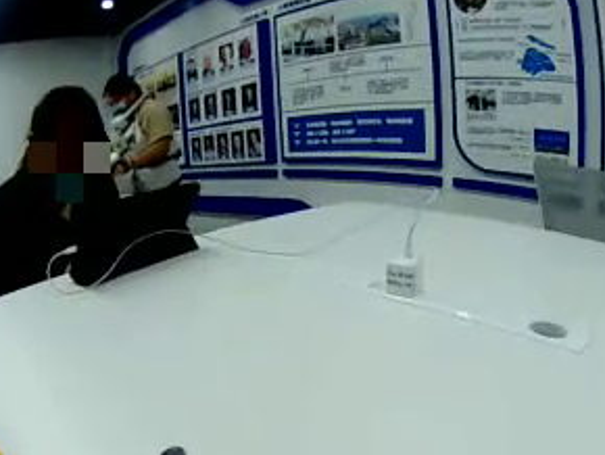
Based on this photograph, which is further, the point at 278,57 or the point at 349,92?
the point at 278,57

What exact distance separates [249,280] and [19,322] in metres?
0.312

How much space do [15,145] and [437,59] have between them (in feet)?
13.093

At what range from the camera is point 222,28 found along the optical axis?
10.544 ft

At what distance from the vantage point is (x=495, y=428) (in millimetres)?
241

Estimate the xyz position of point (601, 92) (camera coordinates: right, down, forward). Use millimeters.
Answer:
(1323, -705, 1599)

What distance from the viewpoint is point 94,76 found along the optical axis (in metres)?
4.363

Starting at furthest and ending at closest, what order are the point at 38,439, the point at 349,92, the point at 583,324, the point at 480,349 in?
the point at 349,92 > the point at 583,324 > the point at 480,349 > the point at 38,439

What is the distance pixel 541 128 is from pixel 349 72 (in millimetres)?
1162

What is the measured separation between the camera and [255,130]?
3.186m

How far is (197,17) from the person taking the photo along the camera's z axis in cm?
339.5

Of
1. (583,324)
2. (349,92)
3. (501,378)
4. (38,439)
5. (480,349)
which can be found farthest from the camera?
(349,92)

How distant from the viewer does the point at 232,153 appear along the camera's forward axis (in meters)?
3.418

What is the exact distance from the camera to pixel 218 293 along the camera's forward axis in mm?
524

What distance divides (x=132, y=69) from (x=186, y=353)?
4.637 meters

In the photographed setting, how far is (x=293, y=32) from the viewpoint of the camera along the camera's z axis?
2763 millimetres

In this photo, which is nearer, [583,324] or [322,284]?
[583,324]

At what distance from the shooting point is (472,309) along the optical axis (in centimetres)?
43.9

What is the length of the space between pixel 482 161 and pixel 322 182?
1.095 metres

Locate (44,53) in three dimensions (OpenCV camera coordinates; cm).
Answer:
(-268.3, -207.7, 393.4)

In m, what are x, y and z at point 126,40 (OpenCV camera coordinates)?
(-1.850, -2.157, 4.265)

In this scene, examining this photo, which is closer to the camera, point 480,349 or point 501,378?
point 501,378

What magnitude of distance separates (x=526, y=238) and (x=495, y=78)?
4.895 ft
